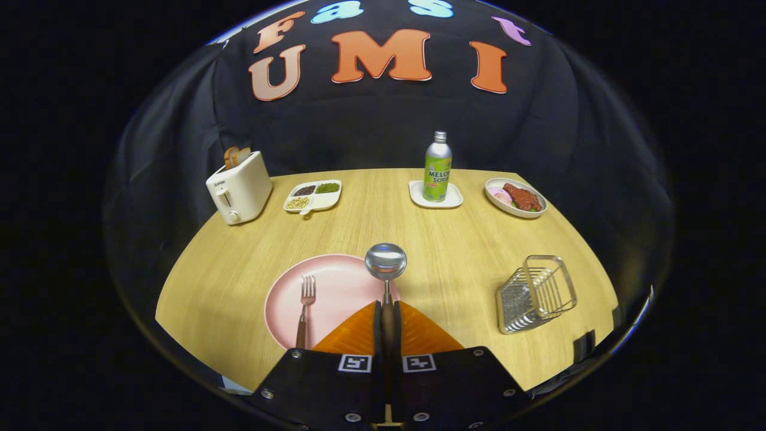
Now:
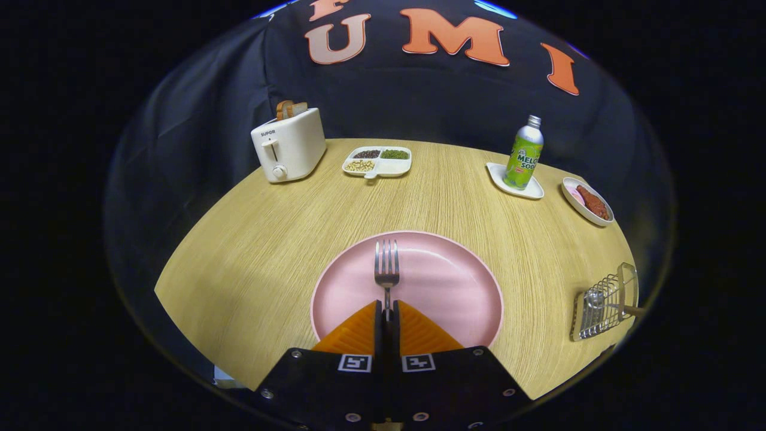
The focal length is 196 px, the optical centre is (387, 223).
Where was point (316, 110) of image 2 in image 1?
[258, 153]
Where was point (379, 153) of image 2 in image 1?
[315, 188]
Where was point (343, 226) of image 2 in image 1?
[285, 256]
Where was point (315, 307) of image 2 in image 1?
[269, 321]
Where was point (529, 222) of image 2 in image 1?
[444, 231]
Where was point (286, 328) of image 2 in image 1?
[256, 337]
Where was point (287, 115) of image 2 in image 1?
[233, 163]
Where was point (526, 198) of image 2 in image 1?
[443, 208]
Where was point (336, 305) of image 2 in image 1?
[284, 318]
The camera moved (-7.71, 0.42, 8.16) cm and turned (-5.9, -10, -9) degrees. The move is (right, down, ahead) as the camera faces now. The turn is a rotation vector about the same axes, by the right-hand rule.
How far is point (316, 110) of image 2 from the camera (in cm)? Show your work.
Match in image 1: (258, 153)
Lens distortion: too large to triangulate
Depth ≈ 41.1 cm
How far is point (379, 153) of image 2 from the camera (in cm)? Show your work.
Match in image 1: (315, 188)
Lens distortion: too large to triangulate
Depth ≈ 49.5 cm
